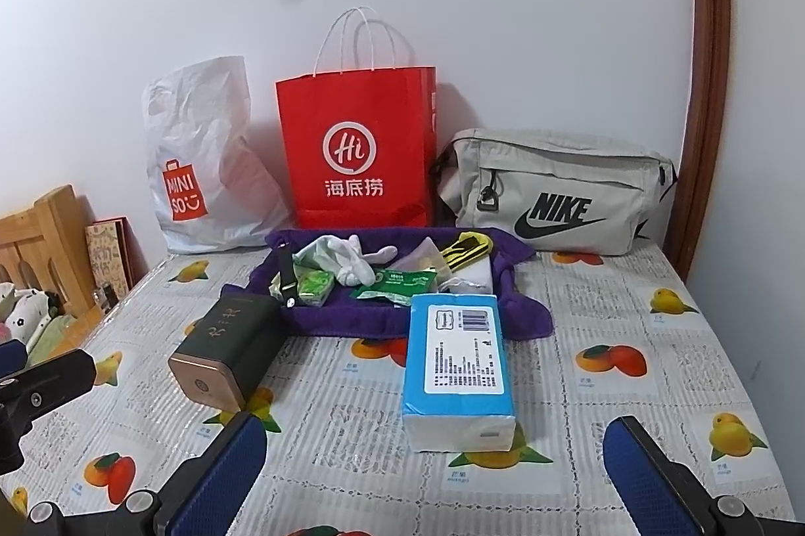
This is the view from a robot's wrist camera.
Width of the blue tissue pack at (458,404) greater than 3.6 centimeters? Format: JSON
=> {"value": true}
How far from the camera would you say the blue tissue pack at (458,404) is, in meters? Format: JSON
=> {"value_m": 0.308}
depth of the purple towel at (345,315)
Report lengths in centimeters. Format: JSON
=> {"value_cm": 44.3}
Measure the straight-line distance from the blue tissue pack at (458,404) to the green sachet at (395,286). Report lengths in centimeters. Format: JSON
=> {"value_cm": 22.8}
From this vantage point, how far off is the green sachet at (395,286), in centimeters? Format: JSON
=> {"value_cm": 50.2}
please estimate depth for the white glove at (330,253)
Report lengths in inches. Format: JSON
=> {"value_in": 20.6}
